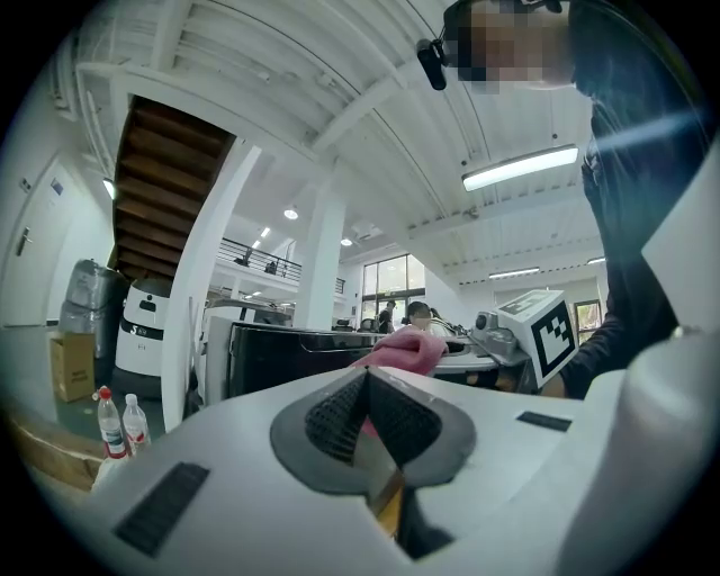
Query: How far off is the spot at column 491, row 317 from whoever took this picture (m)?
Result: 0.16 metres.
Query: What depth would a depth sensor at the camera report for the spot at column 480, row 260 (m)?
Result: 3.48 metres.
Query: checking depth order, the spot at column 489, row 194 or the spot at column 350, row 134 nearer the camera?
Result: The spot at column 350, row 134.
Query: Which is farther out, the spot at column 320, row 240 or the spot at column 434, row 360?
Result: The spot at column 320, row 240.
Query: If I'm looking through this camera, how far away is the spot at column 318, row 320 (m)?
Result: 1.20 metres.
